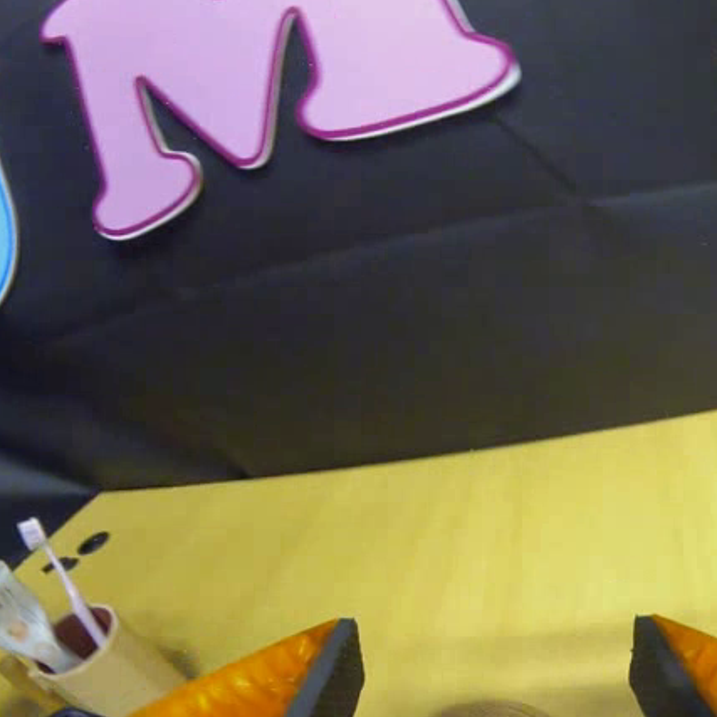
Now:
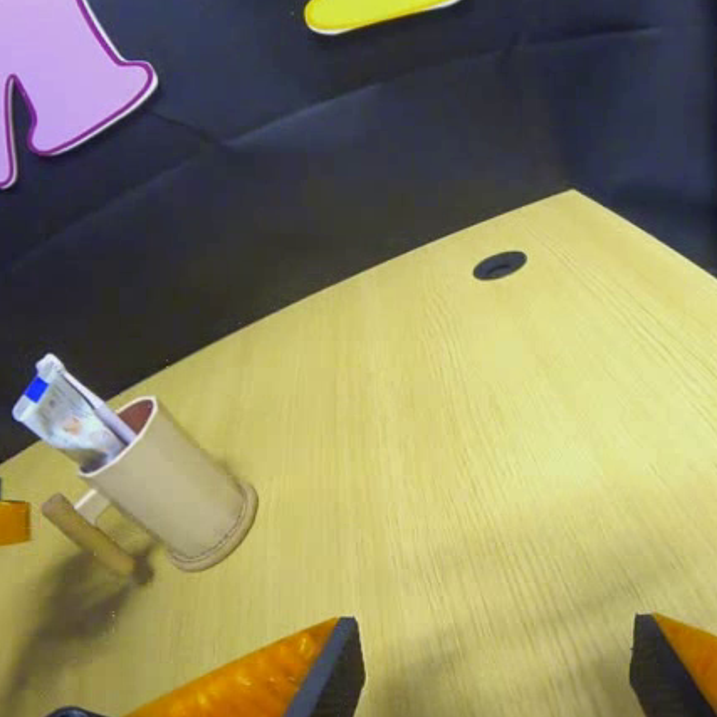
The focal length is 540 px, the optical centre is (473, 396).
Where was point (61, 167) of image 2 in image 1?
[341, 160]
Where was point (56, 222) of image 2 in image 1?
[313, 239]
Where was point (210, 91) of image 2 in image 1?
[584, 117]
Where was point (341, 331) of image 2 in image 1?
[696, 506]
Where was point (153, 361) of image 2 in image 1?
[384, 455]
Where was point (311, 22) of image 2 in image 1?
out of view
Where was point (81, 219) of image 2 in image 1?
[348, 245]
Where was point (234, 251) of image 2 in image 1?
[554, 349]
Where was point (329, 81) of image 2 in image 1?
out of view
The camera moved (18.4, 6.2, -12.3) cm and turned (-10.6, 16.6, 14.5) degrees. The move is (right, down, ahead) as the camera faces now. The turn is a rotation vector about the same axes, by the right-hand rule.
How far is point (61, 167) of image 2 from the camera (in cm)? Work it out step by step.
Same point in image 1: (341, 160)
Lens distortion: too large to triangulate
Depth ≈ 38.0 cm
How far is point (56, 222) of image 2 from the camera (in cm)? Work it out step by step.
Same point in image 1: (313, 239)
Lens distortion: too large to triangulate
Depth ≈ 42.1 cm
